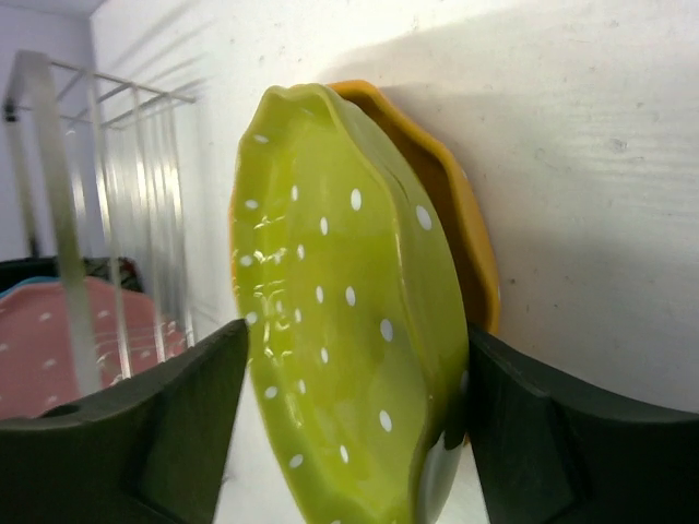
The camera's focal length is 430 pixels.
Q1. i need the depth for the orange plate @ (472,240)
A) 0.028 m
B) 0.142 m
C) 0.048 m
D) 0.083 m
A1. B)

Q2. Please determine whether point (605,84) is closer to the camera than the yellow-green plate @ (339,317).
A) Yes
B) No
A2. A)

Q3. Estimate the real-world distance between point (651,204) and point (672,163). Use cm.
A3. 1.2 cm

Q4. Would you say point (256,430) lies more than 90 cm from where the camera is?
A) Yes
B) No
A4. B)

